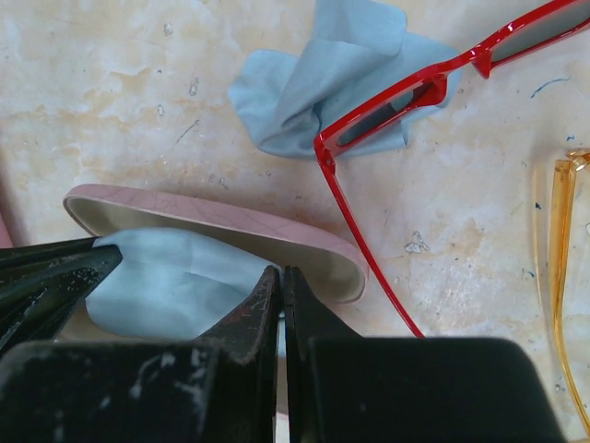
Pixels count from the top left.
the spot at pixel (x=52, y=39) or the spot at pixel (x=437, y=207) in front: spot at pixel (x=437, y=207)
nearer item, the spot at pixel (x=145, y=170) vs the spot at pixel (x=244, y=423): spot at pixel (x=244, y=423)
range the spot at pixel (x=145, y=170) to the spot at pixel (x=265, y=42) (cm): 10.4
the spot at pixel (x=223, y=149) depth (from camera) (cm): 21.0
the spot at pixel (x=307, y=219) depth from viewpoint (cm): 20.4
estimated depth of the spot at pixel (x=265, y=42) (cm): 20.1
